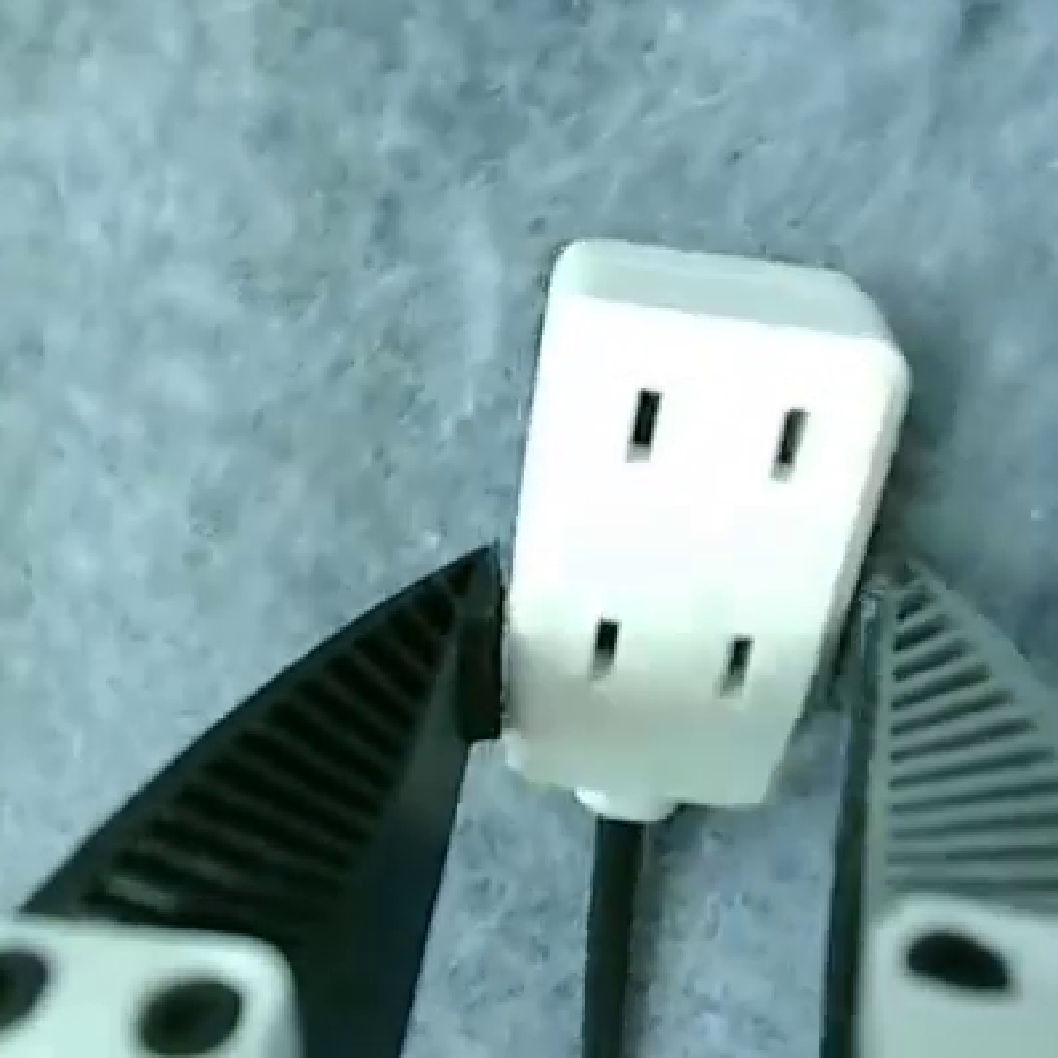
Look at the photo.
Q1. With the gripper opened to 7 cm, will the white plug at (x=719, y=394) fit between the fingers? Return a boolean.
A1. True

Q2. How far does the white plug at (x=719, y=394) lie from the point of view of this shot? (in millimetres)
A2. 100 mm

